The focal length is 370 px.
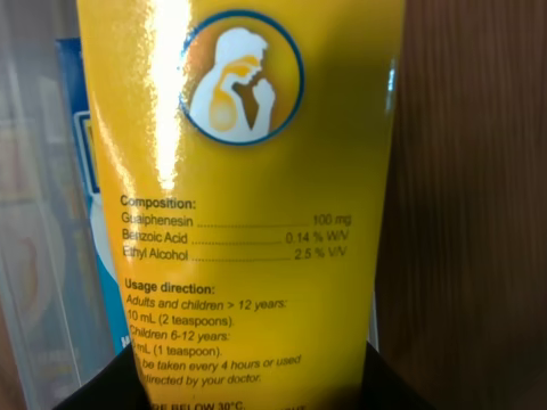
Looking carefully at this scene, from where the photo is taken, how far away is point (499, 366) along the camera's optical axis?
291mm

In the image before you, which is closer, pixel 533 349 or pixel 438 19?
pixel 438 19

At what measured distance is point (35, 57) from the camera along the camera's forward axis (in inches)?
7.74

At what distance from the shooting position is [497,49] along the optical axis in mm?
258

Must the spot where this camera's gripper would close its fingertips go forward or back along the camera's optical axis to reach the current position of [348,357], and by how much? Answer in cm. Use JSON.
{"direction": "back", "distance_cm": 3.6}

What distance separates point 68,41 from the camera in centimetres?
17.5

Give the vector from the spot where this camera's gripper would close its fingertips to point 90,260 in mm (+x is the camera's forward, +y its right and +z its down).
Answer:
(122, -104, -1)

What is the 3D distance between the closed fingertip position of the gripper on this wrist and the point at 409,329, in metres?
0.212

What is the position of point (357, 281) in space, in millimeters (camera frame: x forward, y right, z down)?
(58, 13, 12)

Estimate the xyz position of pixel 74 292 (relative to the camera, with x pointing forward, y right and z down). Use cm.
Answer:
(21.6, -12.1, 5.3)

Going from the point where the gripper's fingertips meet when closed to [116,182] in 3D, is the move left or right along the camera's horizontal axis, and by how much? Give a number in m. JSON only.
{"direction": "left", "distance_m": 0.017}

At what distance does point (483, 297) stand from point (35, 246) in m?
0.306

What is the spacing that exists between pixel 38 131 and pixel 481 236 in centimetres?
29.9

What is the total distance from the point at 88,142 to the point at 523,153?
28.6 centimetres

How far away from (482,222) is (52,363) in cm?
30.3

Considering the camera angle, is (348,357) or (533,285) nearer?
(348,357)

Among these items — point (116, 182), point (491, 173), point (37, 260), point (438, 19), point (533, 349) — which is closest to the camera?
point (116, 182)

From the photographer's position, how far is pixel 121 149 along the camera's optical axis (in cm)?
5.1

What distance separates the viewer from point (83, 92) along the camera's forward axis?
0.566 ft

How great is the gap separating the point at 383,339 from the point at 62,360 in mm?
214

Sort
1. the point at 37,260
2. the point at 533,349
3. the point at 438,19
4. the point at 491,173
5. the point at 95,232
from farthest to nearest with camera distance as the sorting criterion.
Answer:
the point at 533,349
the point at 491,173
the point at 438,19
the point at 37,260
the point at 95,232

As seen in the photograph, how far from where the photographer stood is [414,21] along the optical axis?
0.244 meters

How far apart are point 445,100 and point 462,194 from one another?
0.216 ft

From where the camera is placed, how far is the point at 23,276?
8.22 inches

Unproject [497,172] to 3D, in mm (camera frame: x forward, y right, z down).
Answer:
(270, 158, -23)

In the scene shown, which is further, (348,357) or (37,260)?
(37,260)

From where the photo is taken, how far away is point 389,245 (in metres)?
0.260
